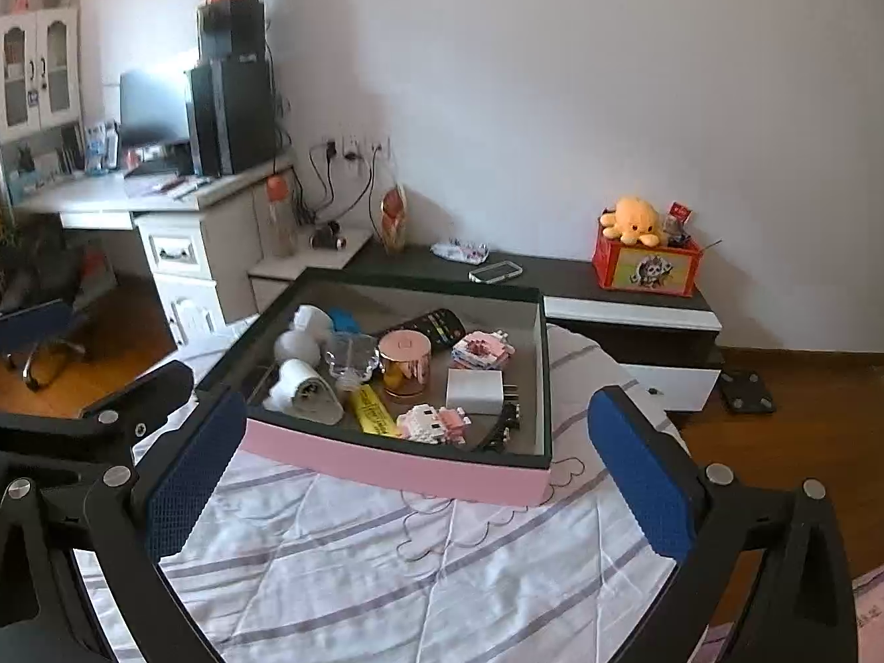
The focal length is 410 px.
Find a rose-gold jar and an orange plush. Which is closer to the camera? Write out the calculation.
Rose-gold jar: pixel (405, 350), depth: about 34.2 cm
Orange plush: pixel (634, 221), depth: about 105.9 cm
Compare the depths: 34.2 < 105.9
Closer to the camera: rose-gold jar
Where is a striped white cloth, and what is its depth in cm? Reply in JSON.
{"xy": [306, 574], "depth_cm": 20.6}
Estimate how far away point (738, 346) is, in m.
1.308
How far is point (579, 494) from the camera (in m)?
0.255
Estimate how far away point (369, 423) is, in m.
0.316
